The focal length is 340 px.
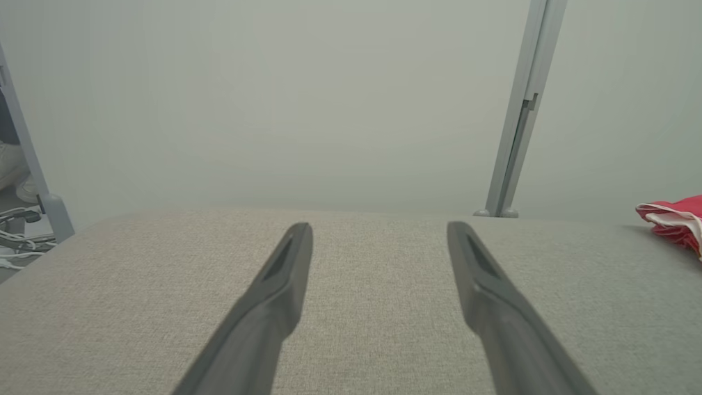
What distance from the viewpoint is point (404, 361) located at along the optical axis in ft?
0.758

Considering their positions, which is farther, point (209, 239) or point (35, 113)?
point (35, 113)

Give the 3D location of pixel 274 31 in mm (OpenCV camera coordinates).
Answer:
(-138, -302, 641)

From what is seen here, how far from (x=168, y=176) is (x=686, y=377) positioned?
2.801 ft

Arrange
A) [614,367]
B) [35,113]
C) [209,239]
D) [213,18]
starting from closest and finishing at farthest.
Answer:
1. [614,367]
2. [209,239]
3. [213,18]
4. [35,113]

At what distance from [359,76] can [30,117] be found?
0.675 metres

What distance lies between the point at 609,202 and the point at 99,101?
1.120 m

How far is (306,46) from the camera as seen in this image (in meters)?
0.648

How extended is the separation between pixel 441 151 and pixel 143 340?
607 mm

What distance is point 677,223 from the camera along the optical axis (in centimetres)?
37.2

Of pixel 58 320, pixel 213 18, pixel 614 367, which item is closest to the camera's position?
pixel 614 367

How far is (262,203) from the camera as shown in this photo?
0.775 m

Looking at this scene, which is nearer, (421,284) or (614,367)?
(614,367)

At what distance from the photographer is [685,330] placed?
24.6cm

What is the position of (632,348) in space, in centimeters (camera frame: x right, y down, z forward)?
(21.5, 11.6, 23.3)

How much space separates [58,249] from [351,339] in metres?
0.363

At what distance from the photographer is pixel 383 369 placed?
0.743 ft

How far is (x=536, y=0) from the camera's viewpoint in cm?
59.2

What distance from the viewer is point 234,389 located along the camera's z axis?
62 mm

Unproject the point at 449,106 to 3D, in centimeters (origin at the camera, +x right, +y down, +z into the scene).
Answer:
(19.7, -18.4, 67.9)

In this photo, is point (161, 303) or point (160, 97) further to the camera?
point (160, 97)

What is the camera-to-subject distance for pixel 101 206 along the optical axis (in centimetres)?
80.1

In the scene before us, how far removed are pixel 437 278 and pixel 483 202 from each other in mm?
502
